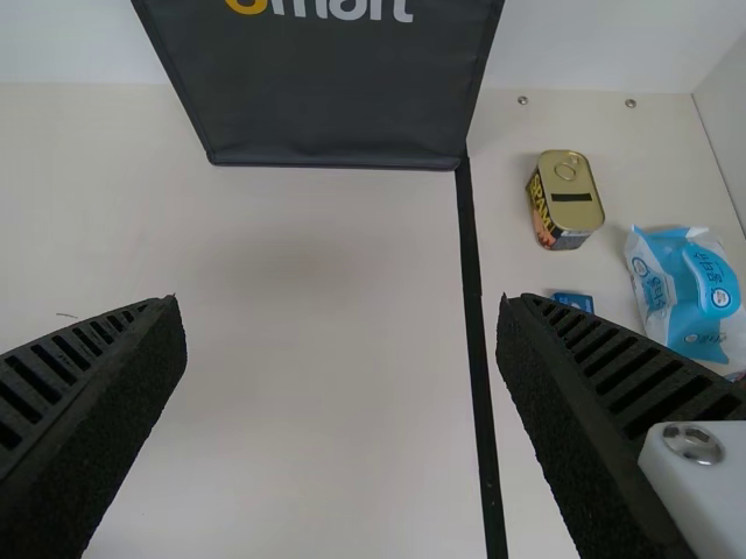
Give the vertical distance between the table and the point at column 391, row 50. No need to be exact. 151 mm
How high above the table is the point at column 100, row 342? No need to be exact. 344 mm
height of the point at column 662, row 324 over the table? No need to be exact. 38 mm
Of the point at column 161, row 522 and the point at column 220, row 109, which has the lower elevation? The point at column 161, row 522
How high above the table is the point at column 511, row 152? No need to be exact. 0 mm
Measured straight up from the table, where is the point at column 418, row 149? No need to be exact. 26 mm
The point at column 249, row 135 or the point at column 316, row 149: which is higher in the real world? The point at column 249, row 135
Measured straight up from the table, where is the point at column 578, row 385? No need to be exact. 354 mm
